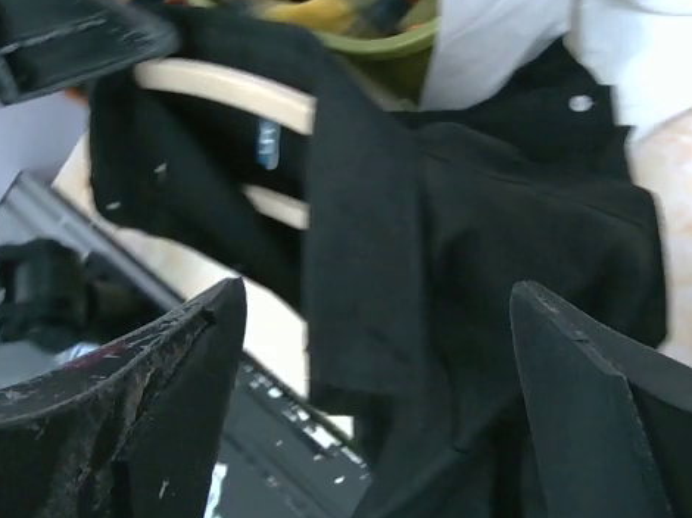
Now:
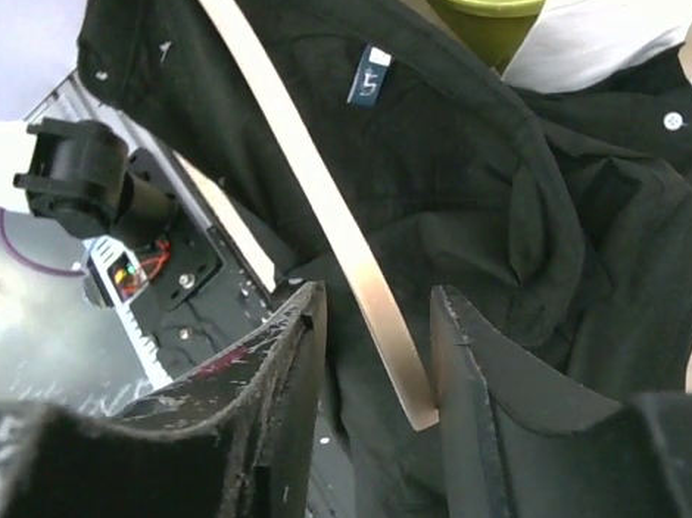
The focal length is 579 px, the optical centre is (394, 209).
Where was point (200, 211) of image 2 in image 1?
[166, 296]
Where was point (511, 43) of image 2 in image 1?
[417, 76]
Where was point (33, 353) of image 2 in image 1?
hidden
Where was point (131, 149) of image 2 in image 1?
[84, 255]
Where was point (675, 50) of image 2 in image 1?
[560, 40]
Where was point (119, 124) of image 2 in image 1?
[68, 239]
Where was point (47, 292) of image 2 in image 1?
hidden
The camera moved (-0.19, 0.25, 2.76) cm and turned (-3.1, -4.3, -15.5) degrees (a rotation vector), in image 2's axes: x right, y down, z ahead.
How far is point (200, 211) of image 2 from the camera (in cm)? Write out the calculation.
Match in image 1: (166, 296)
Lens distortion: small
Corrected for the turn = (166, 296) rotated by (3.1, 4.3, 15.5) degrees = (205, 206)
Parallax in x = 205 − 200 = 5 px, too small to triangulate
Depth ≈ 58.1 cm
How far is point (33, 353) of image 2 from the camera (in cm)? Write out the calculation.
Match in image 1: hidden, so can't triangulate
Depth ≈ 59.2 cm
